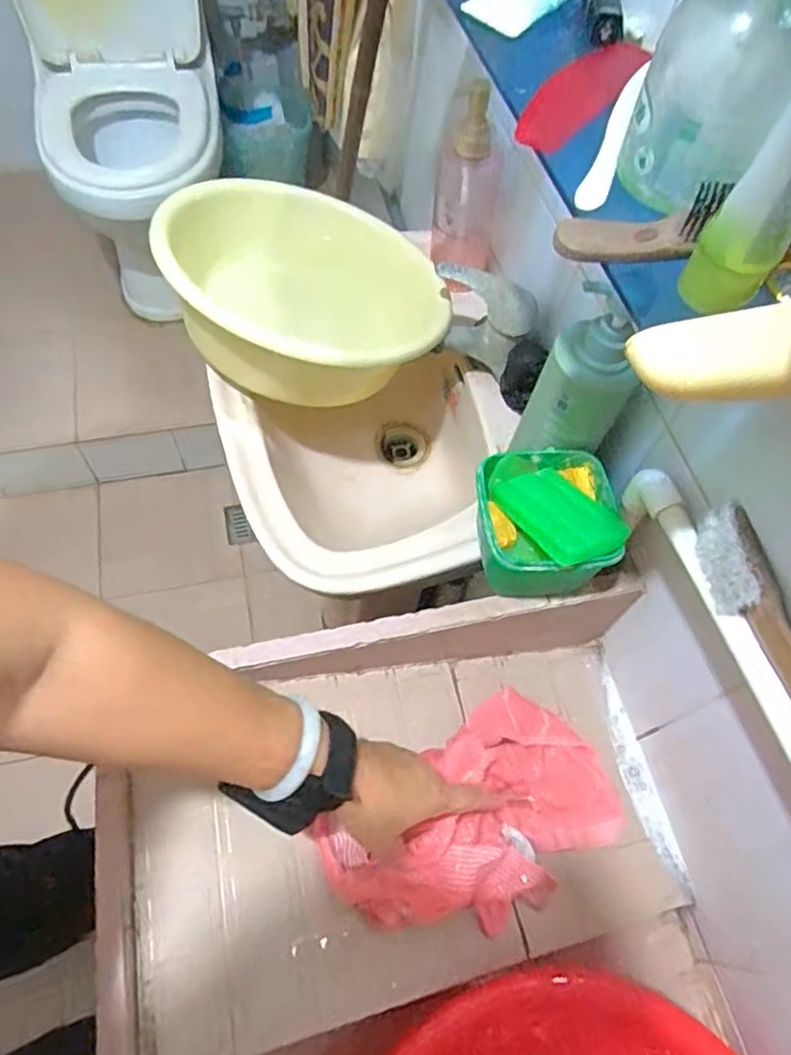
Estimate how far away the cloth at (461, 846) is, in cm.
55.0
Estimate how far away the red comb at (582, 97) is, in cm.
43.5
